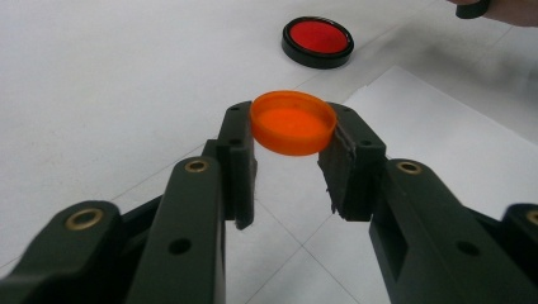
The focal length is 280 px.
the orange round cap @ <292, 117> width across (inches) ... 1.3
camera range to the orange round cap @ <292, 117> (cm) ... 11.1
